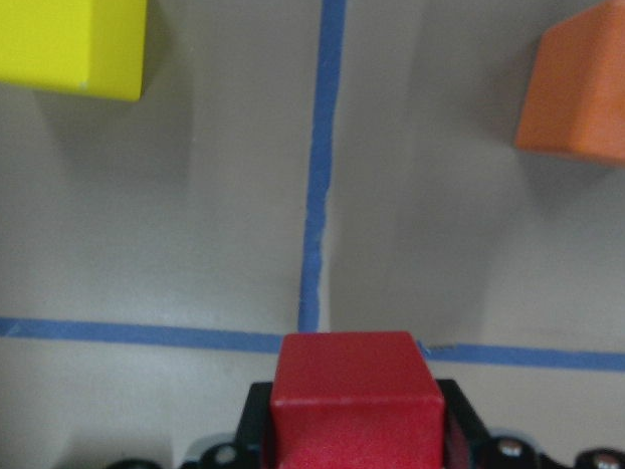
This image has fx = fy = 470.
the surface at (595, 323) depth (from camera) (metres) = 0.215
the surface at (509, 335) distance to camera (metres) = 0.217
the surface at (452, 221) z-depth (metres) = 0.207
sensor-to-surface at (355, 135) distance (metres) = 0.200
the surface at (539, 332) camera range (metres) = 0.216
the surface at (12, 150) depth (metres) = 0.203
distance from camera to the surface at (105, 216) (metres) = 0.208
